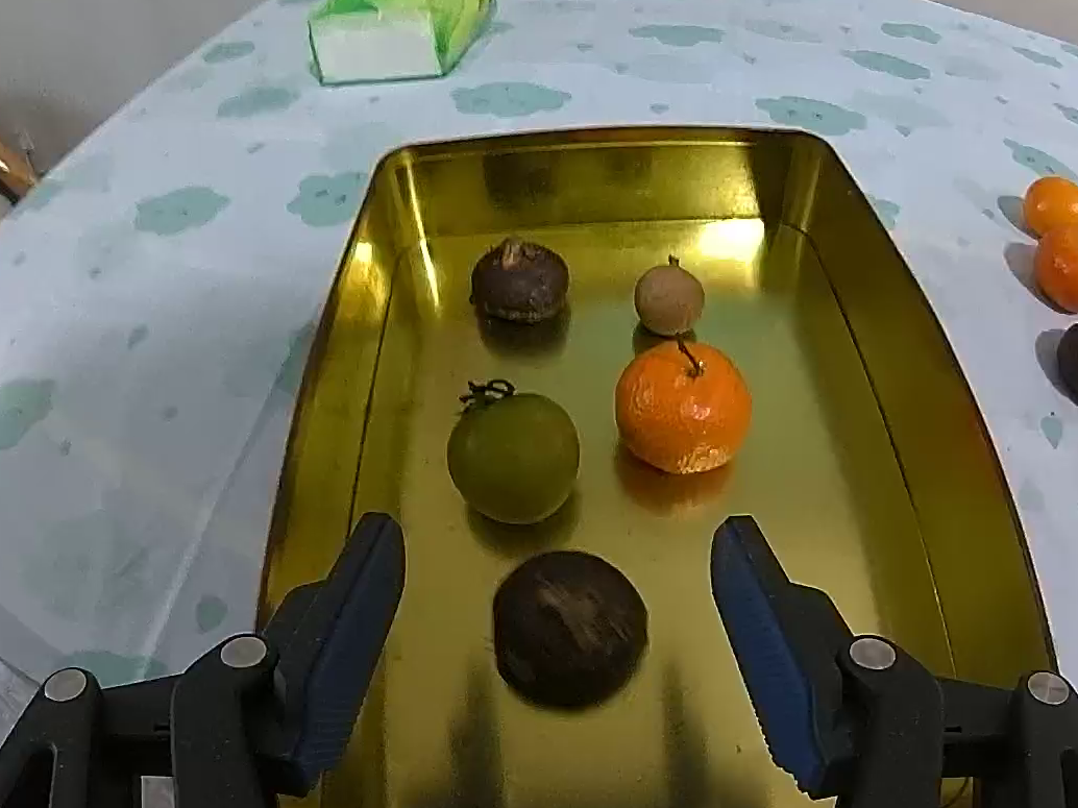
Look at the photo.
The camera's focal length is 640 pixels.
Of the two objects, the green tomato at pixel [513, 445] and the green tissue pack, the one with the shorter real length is the green tomato.
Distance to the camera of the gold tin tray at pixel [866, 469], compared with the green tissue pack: closer.
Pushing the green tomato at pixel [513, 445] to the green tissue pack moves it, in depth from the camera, farther
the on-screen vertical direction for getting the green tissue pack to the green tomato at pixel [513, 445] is down
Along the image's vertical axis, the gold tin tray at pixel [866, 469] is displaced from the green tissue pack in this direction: down.
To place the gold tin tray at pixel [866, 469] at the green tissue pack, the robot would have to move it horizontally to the left in the image.
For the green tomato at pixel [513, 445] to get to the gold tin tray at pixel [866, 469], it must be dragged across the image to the right.
